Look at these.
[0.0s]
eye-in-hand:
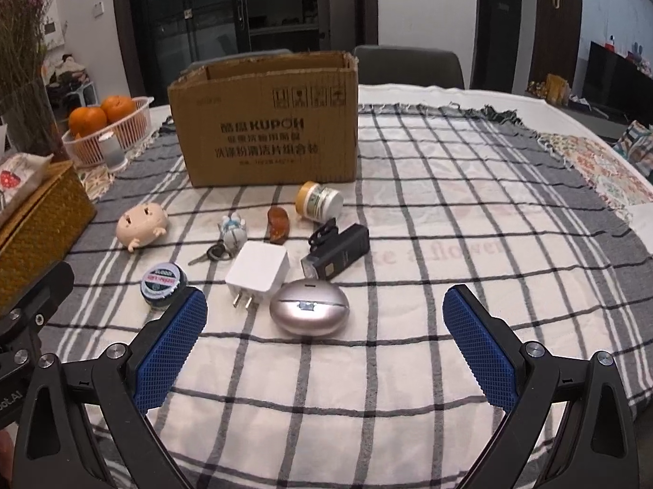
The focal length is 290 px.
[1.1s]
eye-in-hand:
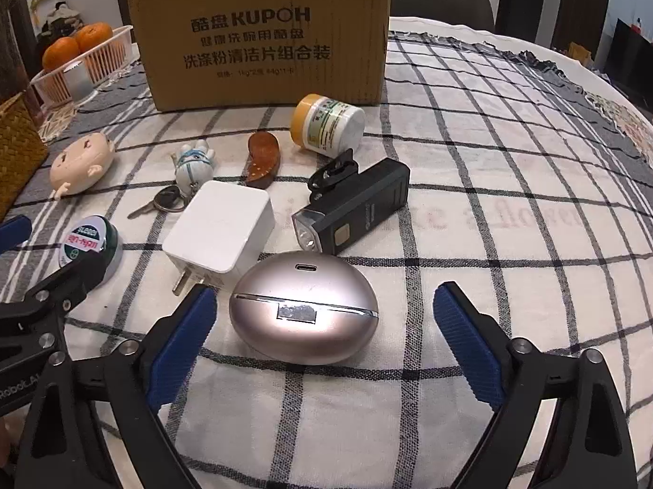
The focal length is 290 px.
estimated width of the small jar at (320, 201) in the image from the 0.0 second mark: 5 cm
